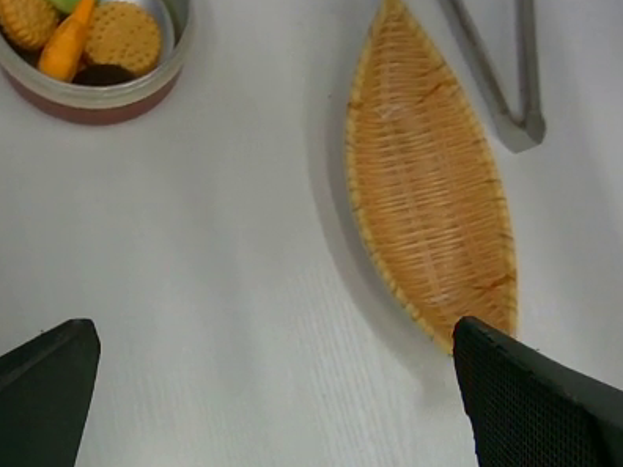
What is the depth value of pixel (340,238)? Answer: It's about 40.4 cm away.
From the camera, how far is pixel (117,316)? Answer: Its depth is about 34.8 cm.
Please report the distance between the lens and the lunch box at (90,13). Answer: Somewhere near 33.9 cm.
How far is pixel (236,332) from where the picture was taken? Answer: That's 37.0 cm.
